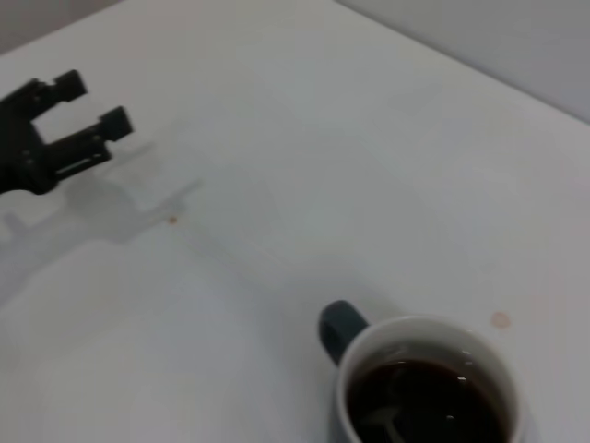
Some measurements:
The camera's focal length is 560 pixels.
- I'm wondering how far pixel column 198, row 269 is from pixel column 256, row 404. (Unit: centimetres) No need to be exact.
- About 11cm.
- I want to know how far pixel column 198, row 269 is from the camera. (Unit: centimetres) No need to be exact.
- About 40cm.
- closer to camera: pixel column 546, row 75 or pixel column 430, row 322?
- Pixel column 430, row 322.
- Which of pixel column 59, row 324 and pixel column 50, row 124 is at the greater distance from the camera?
- Pixel column 50, row 124.
- Now find how far pixel column 430, row 322 is from pixel column 50, row 124. (Unit: centimetres) No need to be exact.
- About 41cm.
- What depth would a depth sensor at the camera report for pixel column 256, row 404 (centimetres)? No need to be exact.
- About 33cm.
- How far does the camera sit from pixel column 149, row 371 (centimetres)? No need to be exact.
- About 35cm.
- Determine the distance from pixel column 149, row 371 to pixel column 59, row 324. (Unit: centimetres) No need to be exact.
- About 8cm.
